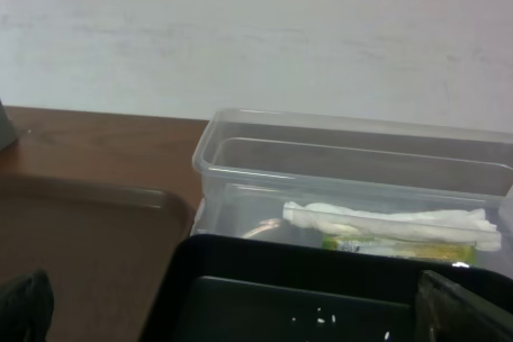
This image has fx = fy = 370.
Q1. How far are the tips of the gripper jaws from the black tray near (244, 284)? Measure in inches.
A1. 9.1 inches

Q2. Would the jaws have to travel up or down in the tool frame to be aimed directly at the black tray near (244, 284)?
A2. down

